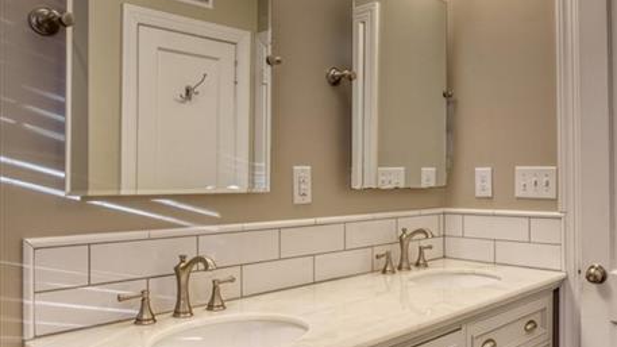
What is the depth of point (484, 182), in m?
2.35
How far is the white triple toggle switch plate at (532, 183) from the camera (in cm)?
219.7
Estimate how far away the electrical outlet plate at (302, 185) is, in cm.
190.1
